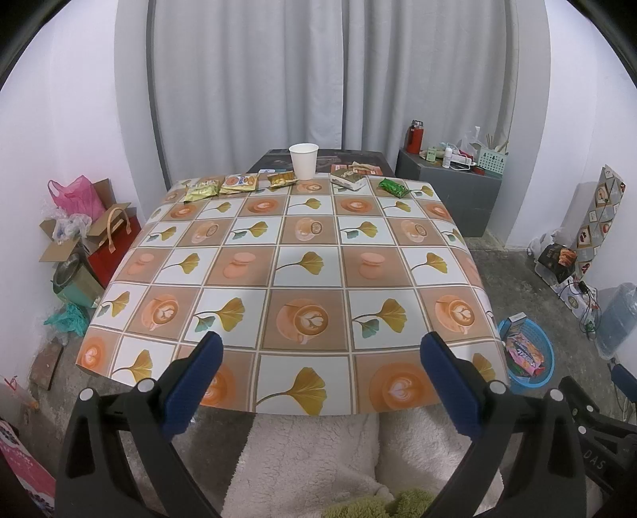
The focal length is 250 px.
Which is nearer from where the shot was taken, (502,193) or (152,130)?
(152,130)

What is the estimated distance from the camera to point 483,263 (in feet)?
3.576

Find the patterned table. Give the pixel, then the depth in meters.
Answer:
(302, 279), 0.338 meters

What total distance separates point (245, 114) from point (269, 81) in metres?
0.210

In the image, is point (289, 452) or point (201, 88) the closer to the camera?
point (289, 452)

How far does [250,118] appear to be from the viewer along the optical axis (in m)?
1.030

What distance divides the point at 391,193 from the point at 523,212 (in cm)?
112.6

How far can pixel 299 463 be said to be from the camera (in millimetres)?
186

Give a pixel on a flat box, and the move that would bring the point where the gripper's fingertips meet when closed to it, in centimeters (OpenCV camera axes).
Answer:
(347,177), offset (7.0, -25.5, 43.0)

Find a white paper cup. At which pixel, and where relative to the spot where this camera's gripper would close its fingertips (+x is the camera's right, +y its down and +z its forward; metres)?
(304,160), offset (-0.035, -0.300, 0.430)

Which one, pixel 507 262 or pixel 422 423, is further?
pixel 507 262

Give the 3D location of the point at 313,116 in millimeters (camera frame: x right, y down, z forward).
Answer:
(-24, -718, 1003)

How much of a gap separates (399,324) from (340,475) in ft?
0.615

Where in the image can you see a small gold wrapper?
[281,178]

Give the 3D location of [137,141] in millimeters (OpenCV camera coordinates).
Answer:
(-911, -641, 856)

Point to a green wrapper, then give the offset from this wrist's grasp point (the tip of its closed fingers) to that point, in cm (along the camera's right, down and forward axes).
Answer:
(393,187), offset (18.0, -23.1, 41.7)

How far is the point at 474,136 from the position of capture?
1.010 meters

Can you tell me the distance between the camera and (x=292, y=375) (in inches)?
9.08

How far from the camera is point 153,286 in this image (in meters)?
0.319

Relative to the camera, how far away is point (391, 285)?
32.8 centimetres

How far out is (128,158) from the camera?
32.24 inches

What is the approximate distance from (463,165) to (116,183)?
70.66 inches
